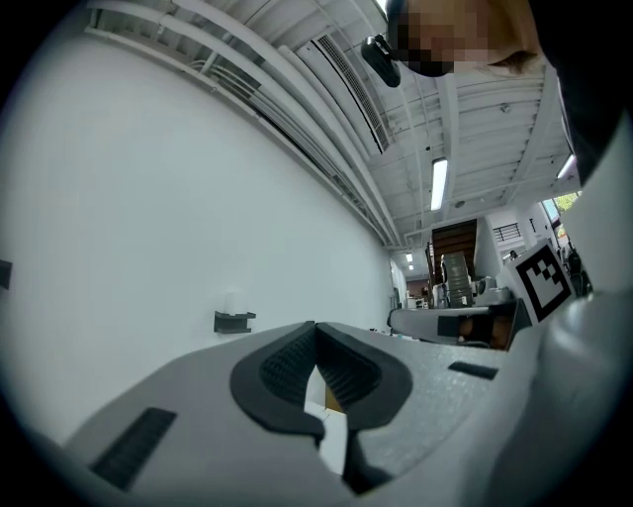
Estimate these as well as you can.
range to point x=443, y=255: 285.3 centimetres
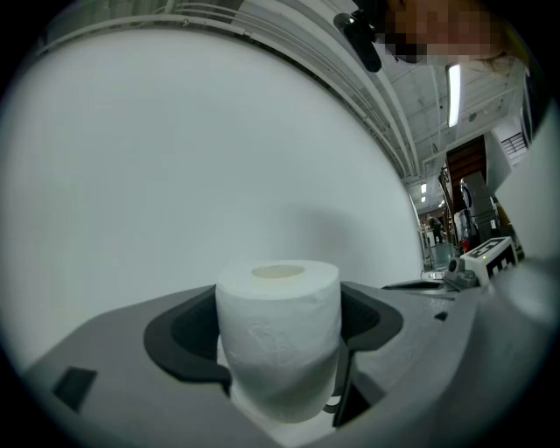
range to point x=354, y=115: 107.3 centimetres
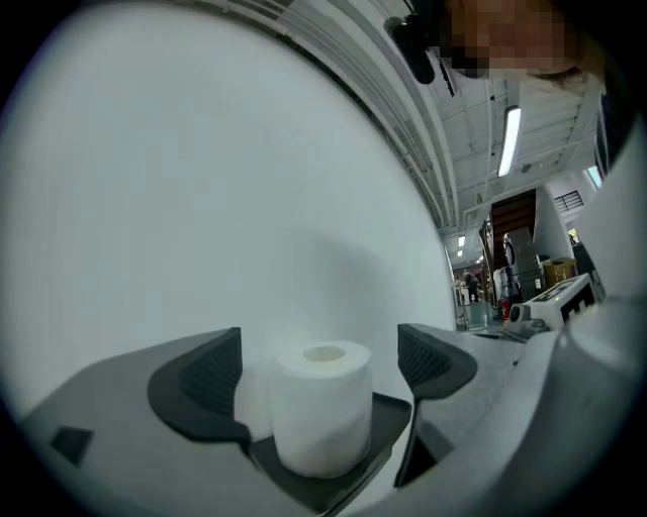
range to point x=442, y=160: 124.0 centimetres
